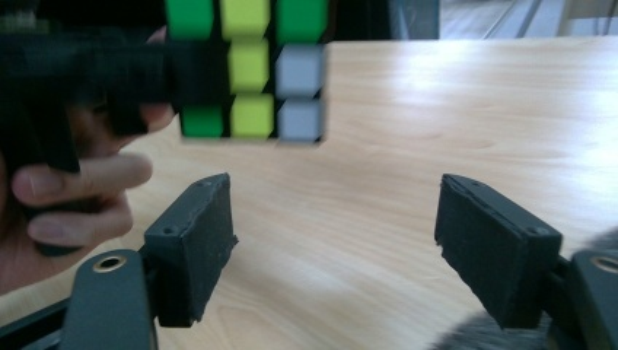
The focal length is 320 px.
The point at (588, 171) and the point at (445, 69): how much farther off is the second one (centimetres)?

About 17.5 centimeters further away.

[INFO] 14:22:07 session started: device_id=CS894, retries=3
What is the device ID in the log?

The device ID is CS894.

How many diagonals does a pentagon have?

A pentagon has five diagonals.

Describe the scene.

A hand at the left holds a dark gripper, which has a puzzle cube with green, yellow and pale grey-blue squares. Below it is a light wooden surface, with two dark gripper fingers at the lower edges of the view. Something dark grey and fuzzy is at the lower right.

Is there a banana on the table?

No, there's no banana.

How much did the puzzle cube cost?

I can't tell the puzzle cube's price from the photo.

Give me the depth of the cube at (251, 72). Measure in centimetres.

It's about 11.6 centimeters away.

